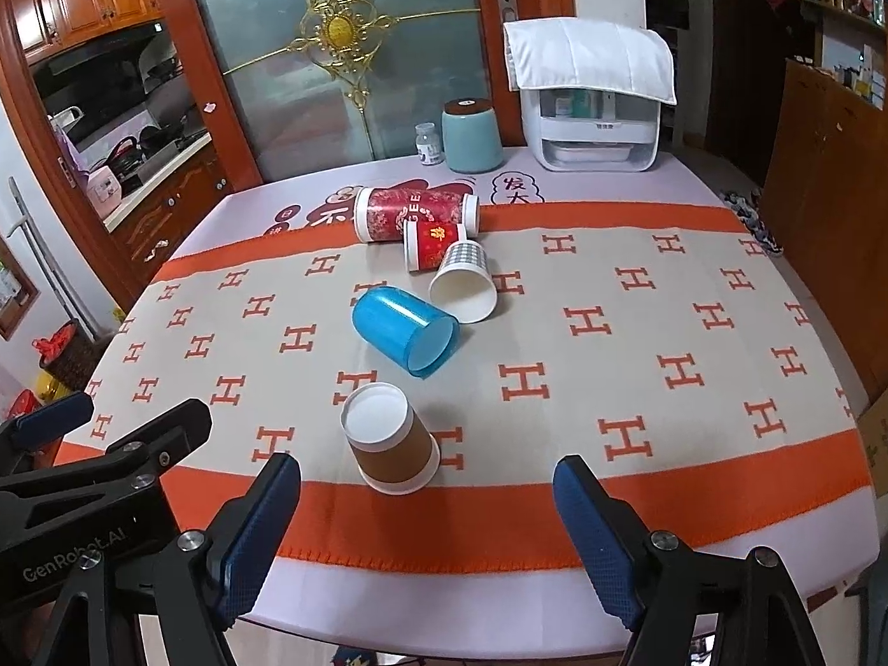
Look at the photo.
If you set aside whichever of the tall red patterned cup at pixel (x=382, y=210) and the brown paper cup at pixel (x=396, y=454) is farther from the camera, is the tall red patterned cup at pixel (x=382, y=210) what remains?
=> No
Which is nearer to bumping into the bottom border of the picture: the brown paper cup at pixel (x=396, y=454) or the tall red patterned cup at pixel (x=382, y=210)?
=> The brown paper cup
